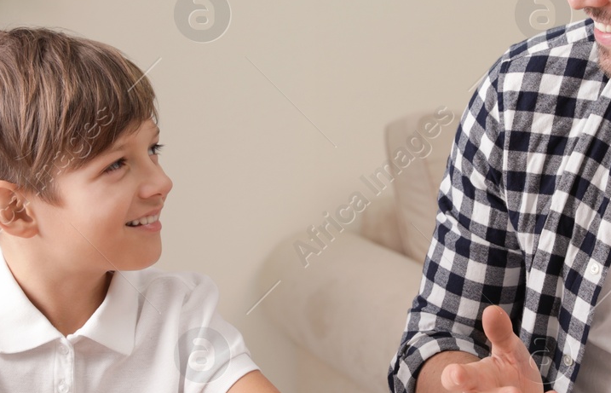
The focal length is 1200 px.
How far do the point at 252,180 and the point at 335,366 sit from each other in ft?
1.65

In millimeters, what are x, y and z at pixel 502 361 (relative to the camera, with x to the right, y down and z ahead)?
(182, 152, 1106)

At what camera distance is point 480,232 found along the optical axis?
55.2 inches

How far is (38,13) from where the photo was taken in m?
2.46

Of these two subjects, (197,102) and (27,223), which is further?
(197,102)

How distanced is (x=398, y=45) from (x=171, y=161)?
0.55 m

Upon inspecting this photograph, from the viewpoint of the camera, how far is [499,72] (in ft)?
4.69

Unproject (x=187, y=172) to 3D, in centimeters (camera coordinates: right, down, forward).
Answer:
(-25, -5, 257)

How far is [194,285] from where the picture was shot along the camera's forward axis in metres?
1.31

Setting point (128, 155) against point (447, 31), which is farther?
point (447, 31)

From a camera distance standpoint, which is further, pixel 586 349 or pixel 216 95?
pixel 216 95

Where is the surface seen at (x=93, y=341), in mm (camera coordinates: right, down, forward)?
(-212, 145, 1222)

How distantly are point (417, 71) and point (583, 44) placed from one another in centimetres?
125

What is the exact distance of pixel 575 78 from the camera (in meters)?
1.39

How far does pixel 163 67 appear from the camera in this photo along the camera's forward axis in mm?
2532

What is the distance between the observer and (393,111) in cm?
266

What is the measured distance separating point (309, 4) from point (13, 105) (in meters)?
1.39

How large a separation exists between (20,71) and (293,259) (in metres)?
1.32

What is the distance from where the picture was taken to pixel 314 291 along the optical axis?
2366 mm

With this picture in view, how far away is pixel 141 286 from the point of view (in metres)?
1.30

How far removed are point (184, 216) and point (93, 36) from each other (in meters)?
0.42
